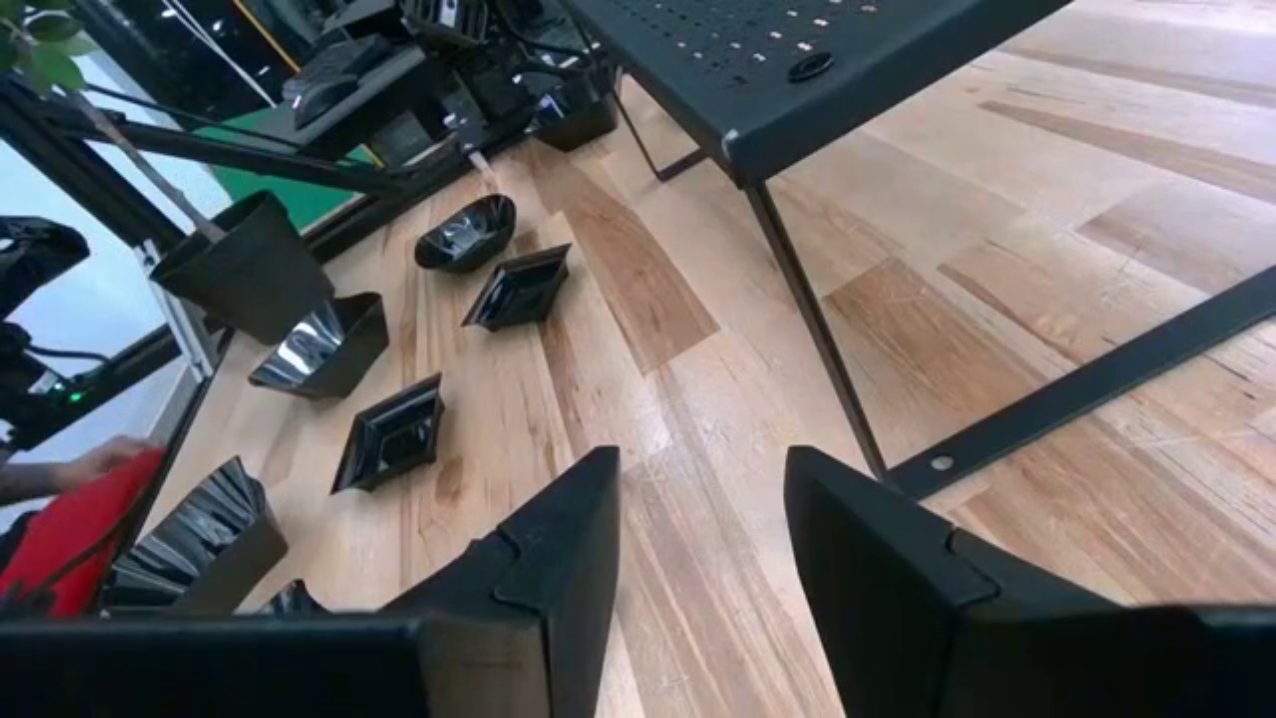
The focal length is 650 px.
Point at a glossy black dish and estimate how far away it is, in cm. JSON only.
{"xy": [467, 240], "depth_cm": 48.8}
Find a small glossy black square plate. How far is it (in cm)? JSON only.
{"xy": [521, 290], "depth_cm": 40.3}
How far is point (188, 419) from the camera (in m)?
0.550
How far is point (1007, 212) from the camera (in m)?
0.272
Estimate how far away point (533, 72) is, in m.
0.673
